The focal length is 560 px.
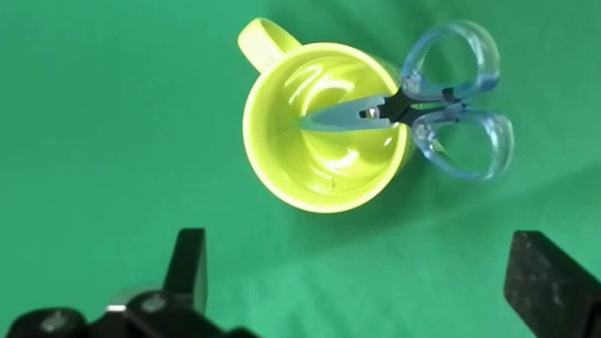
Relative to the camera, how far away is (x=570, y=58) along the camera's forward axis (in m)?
0.333

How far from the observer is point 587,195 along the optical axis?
337 mm

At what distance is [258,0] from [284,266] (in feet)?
0.612

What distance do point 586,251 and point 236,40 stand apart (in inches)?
10.13

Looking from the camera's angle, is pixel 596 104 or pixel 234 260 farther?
pixel 234 260

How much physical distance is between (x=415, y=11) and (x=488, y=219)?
136 millimetres

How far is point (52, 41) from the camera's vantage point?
444mm

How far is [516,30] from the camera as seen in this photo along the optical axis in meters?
0.340

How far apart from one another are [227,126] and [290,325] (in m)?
0.151

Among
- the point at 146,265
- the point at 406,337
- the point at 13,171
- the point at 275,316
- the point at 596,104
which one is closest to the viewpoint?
the point at 596,104

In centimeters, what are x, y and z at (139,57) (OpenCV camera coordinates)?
(-12.2, -8.5, 42.0)

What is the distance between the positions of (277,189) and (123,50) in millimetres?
205

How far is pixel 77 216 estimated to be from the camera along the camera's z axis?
457mm

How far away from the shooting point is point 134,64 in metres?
0.423

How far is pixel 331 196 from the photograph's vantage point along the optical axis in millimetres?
315

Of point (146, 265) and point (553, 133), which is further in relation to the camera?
point (146, 265)

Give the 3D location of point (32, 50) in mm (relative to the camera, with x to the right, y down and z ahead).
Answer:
(-222, -98, 452)

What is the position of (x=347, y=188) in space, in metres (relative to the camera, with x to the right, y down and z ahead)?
(0.029, 0.012, 0.350)

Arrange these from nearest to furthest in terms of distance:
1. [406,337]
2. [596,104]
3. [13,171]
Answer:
[596,104], [406,337], [13,171]

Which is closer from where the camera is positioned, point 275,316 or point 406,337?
point 406,337

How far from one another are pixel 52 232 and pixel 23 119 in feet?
0.326

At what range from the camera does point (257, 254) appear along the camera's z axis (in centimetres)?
40.8

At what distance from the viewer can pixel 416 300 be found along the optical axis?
0.374 metres
